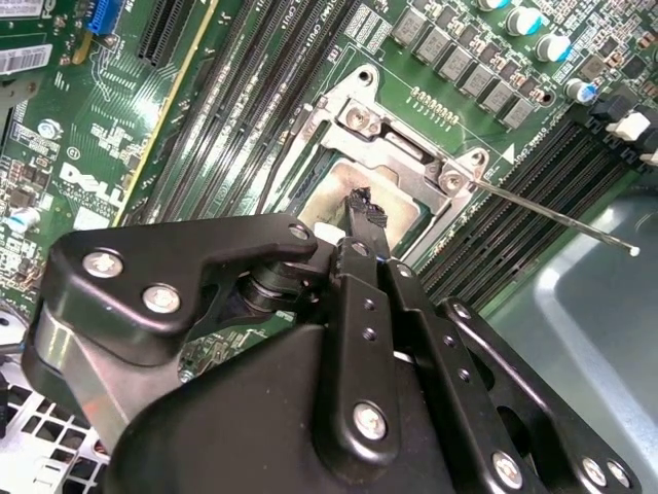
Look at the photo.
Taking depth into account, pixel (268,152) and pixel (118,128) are 5.9 centimetres apart.
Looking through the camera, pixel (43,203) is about 17.4 centimetres away.
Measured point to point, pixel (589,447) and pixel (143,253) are 10.1 centimetres apart.
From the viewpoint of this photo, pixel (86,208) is 17.6 centimetres away.
